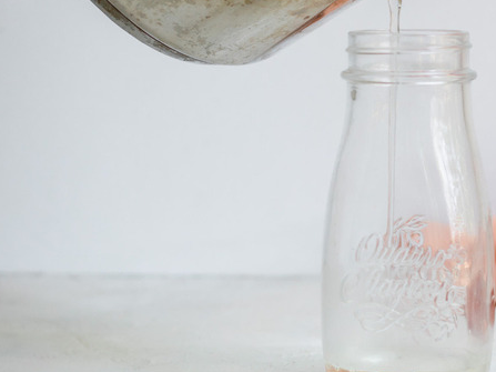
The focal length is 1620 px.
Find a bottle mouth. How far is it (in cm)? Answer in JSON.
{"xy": [408, 57], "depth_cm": 62.4}
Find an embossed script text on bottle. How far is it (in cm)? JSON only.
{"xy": [406, 282], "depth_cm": 62.8}
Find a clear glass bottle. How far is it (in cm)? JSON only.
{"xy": [408, 230], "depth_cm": 62.5}
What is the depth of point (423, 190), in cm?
62.3
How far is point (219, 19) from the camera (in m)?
0.59
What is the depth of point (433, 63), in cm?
62.5
